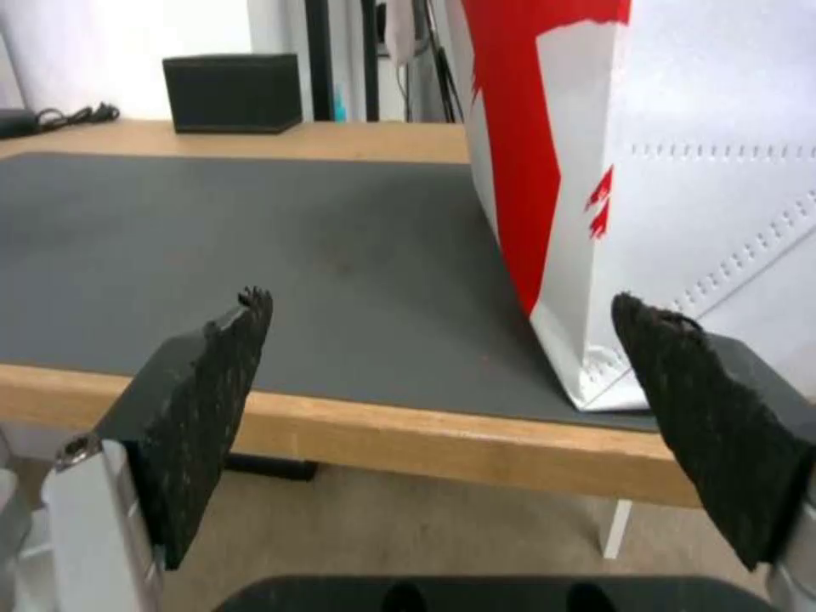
Q: length the black tissue box at <247, 94> please
Answer in inches.
A: Approx. 9 inches.
Q: Need the farther of the black tissue box at <247, 94> and the takeout bag at <642, 130> from the camera.
A: The black tissue box.
Q: dist the black tissue box at <247, 94> to the takeout bag at <642, 130>, in inches?
A: Approx. 27 inches.
